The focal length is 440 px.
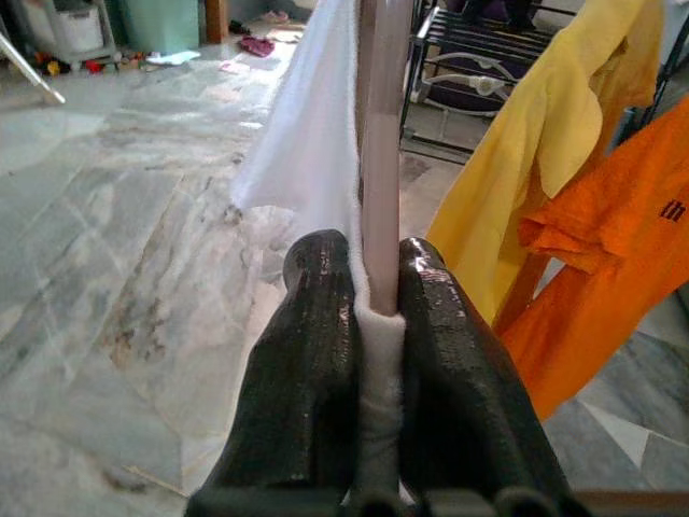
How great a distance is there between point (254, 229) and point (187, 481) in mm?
671

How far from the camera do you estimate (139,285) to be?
1023 millimetres

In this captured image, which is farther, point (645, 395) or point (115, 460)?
point (645, 395)

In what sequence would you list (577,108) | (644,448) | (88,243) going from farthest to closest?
(88,243) → (644,448) → (577,108)

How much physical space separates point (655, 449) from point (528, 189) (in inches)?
31.99

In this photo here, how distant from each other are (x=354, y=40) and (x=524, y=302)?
0.52 metres

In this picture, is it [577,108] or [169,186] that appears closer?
[577,108]

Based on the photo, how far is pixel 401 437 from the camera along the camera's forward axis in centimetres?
6.7

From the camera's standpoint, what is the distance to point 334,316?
2.52 inches

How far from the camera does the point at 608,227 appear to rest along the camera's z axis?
0.40 meters

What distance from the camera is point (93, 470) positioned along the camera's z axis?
0.73 meters

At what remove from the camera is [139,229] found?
116.4cm

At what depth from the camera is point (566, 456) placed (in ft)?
2.83

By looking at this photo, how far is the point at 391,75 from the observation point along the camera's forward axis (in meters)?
0.07

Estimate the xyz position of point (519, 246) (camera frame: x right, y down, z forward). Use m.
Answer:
(0.187, -0.008, 0.468)

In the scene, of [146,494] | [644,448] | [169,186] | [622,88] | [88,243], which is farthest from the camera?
[169,186]

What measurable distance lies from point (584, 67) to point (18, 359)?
104.3 centimetres

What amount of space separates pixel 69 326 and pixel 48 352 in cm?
6.5

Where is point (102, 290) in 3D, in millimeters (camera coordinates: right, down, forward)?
(-560, 84, 999)

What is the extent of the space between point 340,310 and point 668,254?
1.867 feet

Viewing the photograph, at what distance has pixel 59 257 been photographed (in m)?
1.05

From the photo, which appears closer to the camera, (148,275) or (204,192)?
(148,275)

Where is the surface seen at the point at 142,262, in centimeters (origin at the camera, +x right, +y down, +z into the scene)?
(-50.5, 2.1, 108.0)
